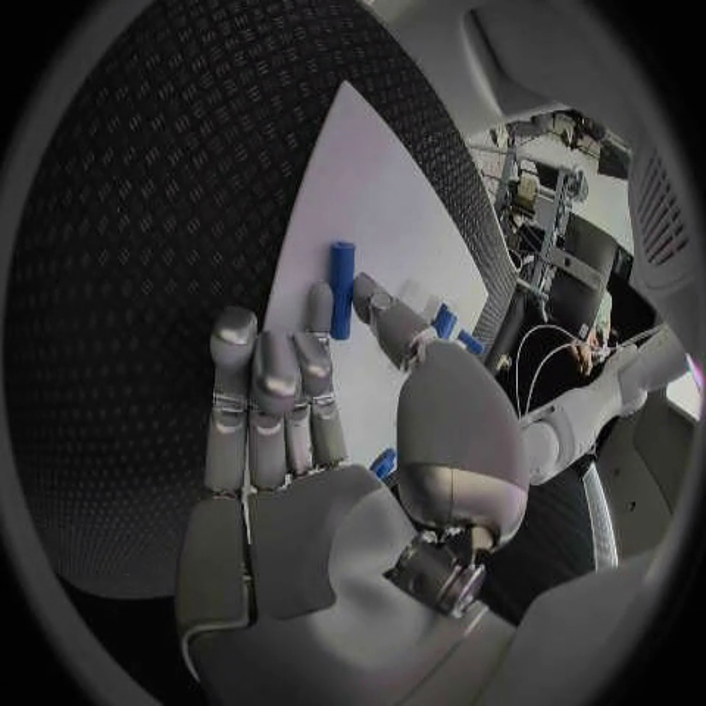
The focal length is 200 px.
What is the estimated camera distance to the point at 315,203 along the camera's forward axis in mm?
94

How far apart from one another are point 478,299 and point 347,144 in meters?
0.311

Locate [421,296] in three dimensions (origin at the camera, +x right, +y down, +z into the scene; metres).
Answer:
(0.073, -0.044, 0.184)

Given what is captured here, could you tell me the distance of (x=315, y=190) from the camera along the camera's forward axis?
90 millimetres

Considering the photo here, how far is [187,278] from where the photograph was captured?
75 millimetres

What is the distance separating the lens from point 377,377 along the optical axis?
0.649ft

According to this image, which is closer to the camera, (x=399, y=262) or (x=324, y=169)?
(x=324, y=169)

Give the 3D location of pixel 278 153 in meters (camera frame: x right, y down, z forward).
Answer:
(-0.034, -0.078, 0.074)

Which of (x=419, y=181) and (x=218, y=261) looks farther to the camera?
(x=419, y=181)

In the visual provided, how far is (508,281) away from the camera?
1.343 ft

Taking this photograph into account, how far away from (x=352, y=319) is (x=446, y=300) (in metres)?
0.142

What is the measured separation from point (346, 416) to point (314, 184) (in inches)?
6.45

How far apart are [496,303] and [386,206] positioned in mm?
452

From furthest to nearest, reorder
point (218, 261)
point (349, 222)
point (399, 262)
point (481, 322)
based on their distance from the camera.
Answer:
point (481, 322) > point (399, 262) > point (349, 222) > point (218, 261)

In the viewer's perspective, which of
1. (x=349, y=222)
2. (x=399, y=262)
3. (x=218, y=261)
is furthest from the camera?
(x=399, y=262)

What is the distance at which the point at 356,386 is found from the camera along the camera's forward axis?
0.183 m

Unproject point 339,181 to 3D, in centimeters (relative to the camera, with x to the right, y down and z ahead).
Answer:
(-0.5, -7.6, 9.5)

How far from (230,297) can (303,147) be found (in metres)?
0.074

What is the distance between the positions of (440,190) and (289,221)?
13.7cm

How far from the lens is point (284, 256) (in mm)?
97

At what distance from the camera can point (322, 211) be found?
9.8 centimetres

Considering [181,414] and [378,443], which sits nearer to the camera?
[181,414]

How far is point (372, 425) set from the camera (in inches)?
9.62
